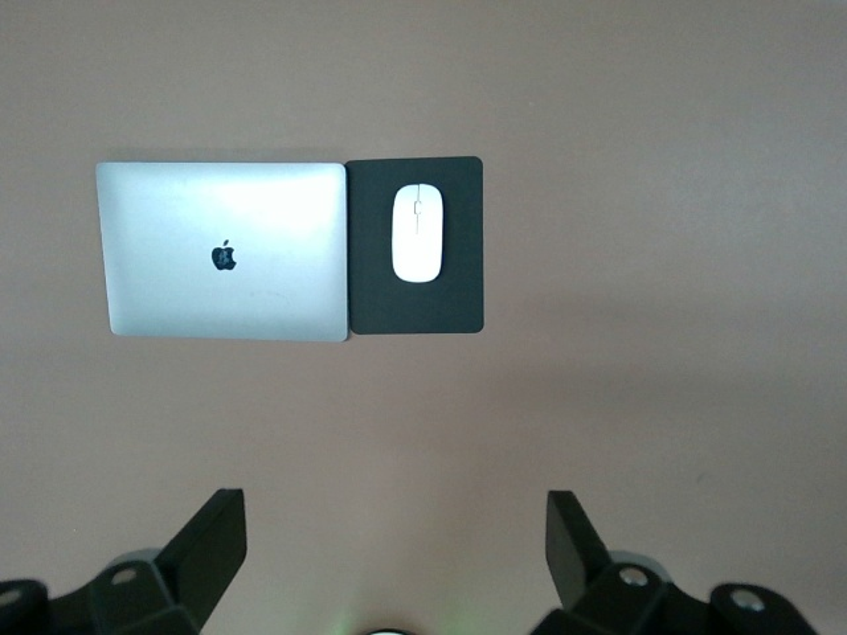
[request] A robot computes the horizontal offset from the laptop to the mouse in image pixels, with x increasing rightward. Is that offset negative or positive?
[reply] positive
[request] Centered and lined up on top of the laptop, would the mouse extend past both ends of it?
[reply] no
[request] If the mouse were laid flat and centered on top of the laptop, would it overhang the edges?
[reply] no
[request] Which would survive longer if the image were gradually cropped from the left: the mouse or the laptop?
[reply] the mouse
